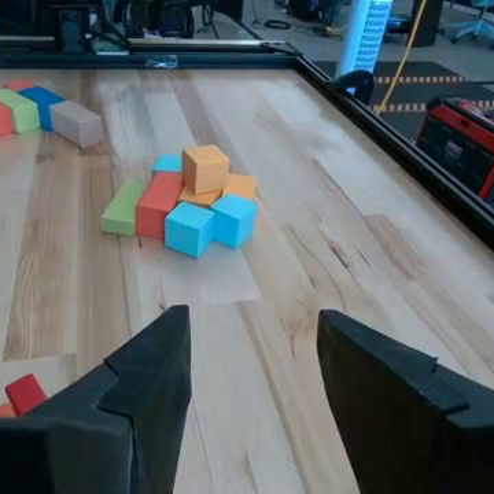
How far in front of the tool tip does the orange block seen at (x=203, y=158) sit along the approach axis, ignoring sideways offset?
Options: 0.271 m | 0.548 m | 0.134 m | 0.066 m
0.271 m
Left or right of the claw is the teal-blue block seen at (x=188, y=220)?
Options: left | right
left
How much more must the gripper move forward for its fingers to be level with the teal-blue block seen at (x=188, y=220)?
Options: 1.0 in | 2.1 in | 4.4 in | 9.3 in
9.3 in
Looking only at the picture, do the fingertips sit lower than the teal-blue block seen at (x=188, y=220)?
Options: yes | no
yes
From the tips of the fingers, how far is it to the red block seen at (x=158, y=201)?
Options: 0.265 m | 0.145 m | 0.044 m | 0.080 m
0.265 m
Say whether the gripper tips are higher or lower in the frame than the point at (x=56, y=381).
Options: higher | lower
higher
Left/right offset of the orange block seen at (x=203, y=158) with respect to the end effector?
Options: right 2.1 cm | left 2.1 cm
left 2.1 cm
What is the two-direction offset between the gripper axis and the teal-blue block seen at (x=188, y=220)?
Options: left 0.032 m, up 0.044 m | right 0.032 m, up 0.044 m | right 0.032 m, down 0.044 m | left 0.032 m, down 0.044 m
left 0.032 m, down 0.044 m
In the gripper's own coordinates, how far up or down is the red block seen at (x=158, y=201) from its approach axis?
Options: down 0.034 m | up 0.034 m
down 0.034 m
